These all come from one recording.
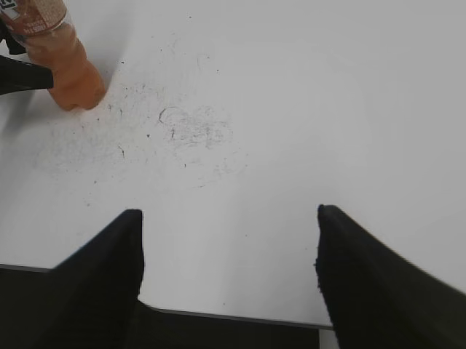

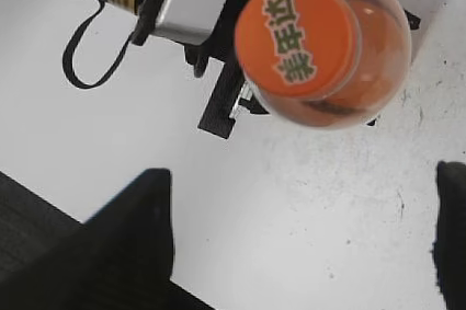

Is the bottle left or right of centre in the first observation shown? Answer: left
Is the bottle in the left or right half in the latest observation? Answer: right
